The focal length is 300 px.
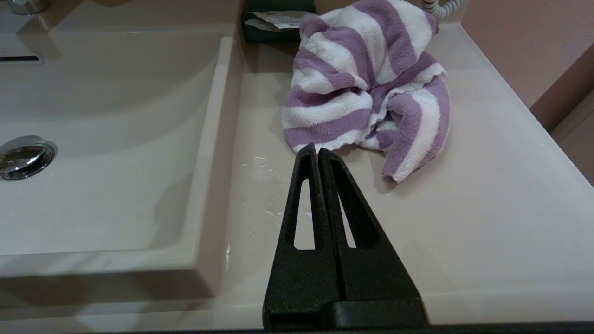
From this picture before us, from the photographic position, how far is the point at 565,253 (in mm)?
245

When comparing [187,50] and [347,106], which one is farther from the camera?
[187,50]

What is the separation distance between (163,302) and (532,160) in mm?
371

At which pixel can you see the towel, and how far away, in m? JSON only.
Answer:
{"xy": [366, 87], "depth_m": 0.317}

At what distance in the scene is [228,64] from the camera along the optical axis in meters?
0.33

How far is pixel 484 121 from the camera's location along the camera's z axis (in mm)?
341

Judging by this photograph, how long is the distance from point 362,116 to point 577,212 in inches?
8.29

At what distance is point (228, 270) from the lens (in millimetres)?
247

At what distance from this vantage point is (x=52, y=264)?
0.646 feet

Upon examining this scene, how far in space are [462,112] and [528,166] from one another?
92mm

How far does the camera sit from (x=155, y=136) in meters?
0.39

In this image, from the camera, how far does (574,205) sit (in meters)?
0.27

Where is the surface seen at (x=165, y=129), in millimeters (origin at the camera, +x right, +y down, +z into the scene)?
(-172, -51, 387)

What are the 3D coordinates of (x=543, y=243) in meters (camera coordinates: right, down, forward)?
(0.207, 0.063, 0.250)

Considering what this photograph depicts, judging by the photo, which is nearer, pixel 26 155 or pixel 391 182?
pixel 391 182

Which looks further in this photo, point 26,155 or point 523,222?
point 26,155

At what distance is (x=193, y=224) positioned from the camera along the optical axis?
8.40 inches

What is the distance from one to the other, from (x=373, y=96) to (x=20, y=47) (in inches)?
18.09

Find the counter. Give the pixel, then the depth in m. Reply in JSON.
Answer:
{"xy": [463, 223], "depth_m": 0.265}
